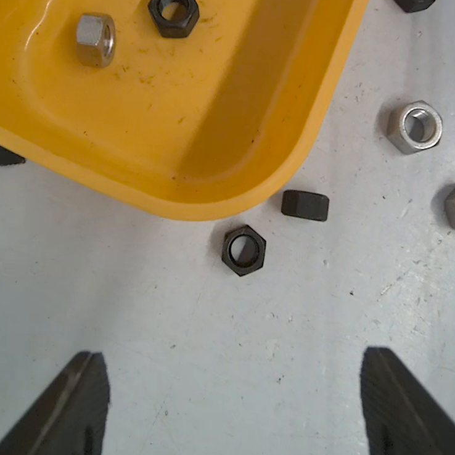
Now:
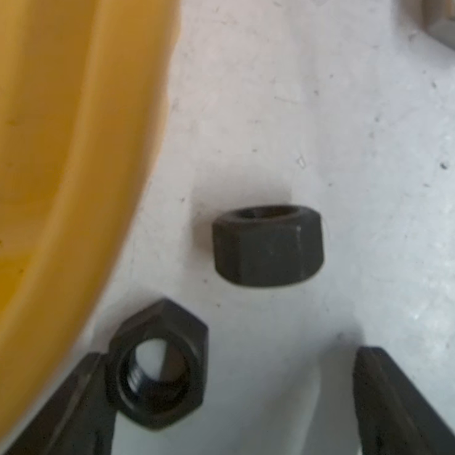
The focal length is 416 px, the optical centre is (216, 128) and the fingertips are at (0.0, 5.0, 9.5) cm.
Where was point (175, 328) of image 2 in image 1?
[257, 233]
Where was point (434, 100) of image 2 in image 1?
[385, 168]
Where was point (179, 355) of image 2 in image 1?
[254, 245]
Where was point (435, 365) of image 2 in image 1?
[364, 285]
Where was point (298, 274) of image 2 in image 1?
[317, 217]
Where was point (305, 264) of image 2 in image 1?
[321, 215]
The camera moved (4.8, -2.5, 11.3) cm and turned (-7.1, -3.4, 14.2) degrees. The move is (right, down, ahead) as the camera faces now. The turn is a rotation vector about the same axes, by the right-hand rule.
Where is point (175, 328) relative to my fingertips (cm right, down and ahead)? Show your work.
Same point in image 1: (257, 233)
Lens distortion: small
Corrected for the turn = (257, 233) rotated by (7.1, 3.4, -14.2) degrees = (299, 165)
Parallax in y = 165 - 328 = -163 px
Pixels from centre = 165 - 128 = 37 px
Depth = (focal length * move down - pixels from centre * move ahead) / parallax = (416 * (-2.5) - 37 * 11.3) / (-163) = (-1040 - 418.1) / (-163) = -1458.1 / (-163) = 8.9 cm
Right of the camera: about -0.9 cm
Down from the camera: about 4.0 cm
Offset = (right, down, depth) - fingertips = (-0.9, 4.0, 8.9) - (0.0, 5.0, 9.5) = (-0.9, -1.0, -0.6) cm
If I closed now, would that point be between the fingertips? maybe
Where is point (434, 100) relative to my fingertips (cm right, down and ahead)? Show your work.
Same point in image 1: (385, 168)
Lens distortion: small, but non-square pixels can throw off triangulation
Estimated depth: about 9.6 cm
Right of the camera = (x - centre x) * depth / focal length = (434 - 216) * 9.6 / 416 = 5.0 cm
Down from the camera = (y - centre y) * depth / focal length = (100 - 128) * 9.6 / 416 = -0.6 cm
Offset = (right, down, depth) - fingertips = (5.0, -0.6, 9.6) - (0.0, 5.0, 9.5) = (5.0, -5.6, 0.1) cm
If I closed now, would that point be between the fingertips? no
